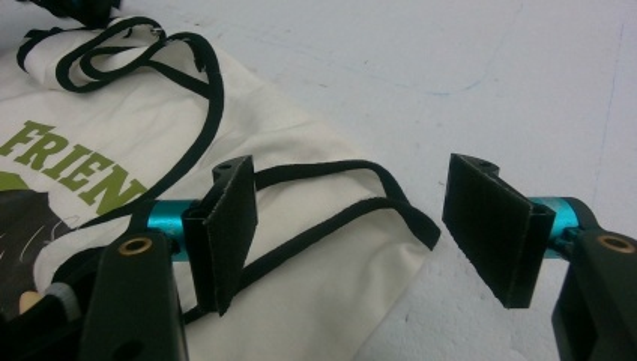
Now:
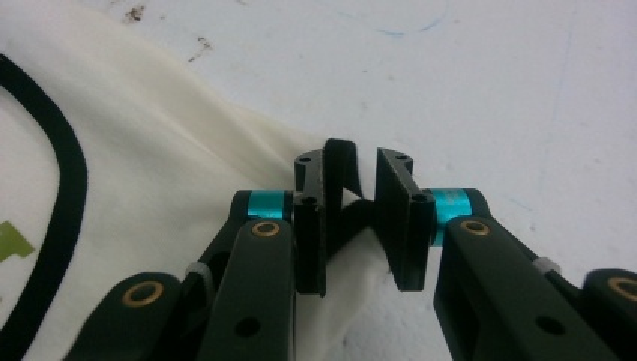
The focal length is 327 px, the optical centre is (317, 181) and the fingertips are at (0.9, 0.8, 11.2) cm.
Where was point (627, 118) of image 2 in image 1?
out of view
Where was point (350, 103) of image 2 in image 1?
[406, 144]
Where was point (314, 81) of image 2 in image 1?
[377, 132]
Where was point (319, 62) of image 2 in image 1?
[381, 118]
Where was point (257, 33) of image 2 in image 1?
[335, 104]
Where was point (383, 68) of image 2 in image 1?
[433, 118]
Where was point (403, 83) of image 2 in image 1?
[450, 127]
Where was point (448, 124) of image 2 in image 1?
[493, 155]
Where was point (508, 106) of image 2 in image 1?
[552, 138]
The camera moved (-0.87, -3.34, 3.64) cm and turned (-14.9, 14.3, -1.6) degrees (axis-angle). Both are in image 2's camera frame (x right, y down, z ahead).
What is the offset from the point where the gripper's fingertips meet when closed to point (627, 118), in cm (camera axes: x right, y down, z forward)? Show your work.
Match in image 1: out of view, so can't triangulate
Depth ≈ 17.4 cm
Right of the camera = (x − centre x) × depth / focal length = (627 − 317) × 17.4 / 327 = 16.5 cm
Down from the camera = (y − centre y) × depth / focal length = (118 − 181) × 17.4 / 327 = -3.4 cm
From the fingertips = (right, down, depth) − fingertips = (16.5, -3.4, 17.4) − (0.9, 0.8, 11.2) = (15.6, -4.2, 6.2) cm
Would closing now pinch that exact spot? no
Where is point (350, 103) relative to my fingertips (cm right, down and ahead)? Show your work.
Match in image 1: (406, 144)
Lens distortion: small
Without the rotation = (406, 144) rotated by (14.9, -14.3, 1.6) degrees = (327, 57)
Parallax in y = 57 − 103 = -46 px
Pixels from centre = 57 − 181 = -124 px
Depth = (focal length × move down − pixels from centre × move ahead) / parallax = (327 × (-3.34) − (-124) × 3.64) / (-46) = (-1092.18 − (-451.36)) / (-46) = -640.82 / (-46) = 13.9 cm
Right of the camera = (x − centre x) × depth / focal length = (350 − 317) × 13.9 / 327 = 1.4 cm
Down from the camera = (y − centre y) × depth / focal length = (103 − 181) × 13.9 / 327 = -3.3 cm
From the fingertips = (right, down, depth) − fingertips = (1.4, -3.3, 13.9) − (0.9, 0.8, 11.2) = (0.5, -4.1, 2.7) cm
Would closing now pinch that exact spot? no
